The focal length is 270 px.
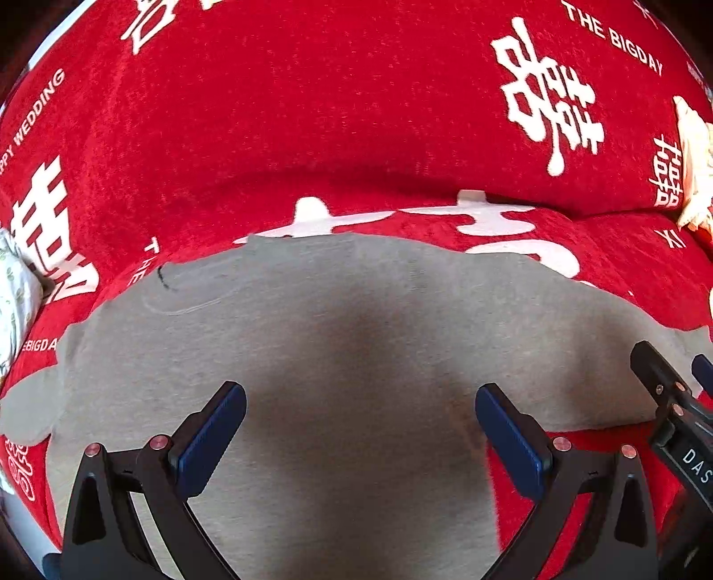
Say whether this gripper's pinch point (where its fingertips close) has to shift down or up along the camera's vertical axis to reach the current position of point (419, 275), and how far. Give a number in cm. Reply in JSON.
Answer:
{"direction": "up", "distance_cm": 5.7}

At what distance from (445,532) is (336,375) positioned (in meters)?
0.11

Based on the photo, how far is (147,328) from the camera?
8.17 inches

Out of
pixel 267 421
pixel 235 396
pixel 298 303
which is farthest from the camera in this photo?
pixel 298 303

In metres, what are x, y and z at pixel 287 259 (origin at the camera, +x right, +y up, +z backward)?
(-0.063, 0.040, -0.235)

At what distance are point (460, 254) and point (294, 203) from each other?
0.19 meters

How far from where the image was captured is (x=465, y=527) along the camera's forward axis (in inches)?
3.76

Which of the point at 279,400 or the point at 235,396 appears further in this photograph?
the point at 279,400

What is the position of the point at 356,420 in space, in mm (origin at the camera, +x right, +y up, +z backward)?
(-1, -64, -144)

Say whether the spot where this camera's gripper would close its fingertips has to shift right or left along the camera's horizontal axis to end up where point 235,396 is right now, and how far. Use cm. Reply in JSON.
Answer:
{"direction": "left", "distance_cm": 4.9}

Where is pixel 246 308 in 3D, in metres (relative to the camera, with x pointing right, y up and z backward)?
(-0.090, -0.003, -0.206)

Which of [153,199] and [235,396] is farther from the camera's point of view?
[153,199]

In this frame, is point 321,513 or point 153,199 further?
point 153,199

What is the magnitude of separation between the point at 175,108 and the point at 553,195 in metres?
0.45

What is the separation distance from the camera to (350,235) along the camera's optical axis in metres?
0.25

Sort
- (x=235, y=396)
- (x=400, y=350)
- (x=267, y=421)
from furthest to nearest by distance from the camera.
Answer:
(x=400, y=350) → (x=267, y=421) → (x=235, y=396)

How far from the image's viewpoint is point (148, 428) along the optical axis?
0.470 feet

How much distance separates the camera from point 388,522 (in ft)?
0.35

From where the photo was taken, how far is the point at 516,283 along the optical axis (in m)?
0.18

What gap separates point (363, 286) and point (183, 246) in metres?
0.27

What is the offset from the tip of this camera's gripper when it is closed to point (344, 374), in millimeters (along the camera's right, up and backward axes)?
(-9, -7, -32)

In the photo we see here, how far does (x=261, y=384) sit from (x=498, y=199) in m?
0.32

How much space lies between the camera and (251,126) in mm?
207

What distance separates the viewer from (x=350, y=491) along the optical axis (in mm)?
118

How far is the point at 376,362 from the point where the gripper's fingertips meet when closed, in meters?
0.04

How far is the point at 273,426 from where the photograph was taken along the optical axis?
0.14m

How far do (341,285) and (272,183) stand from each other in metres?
0.15
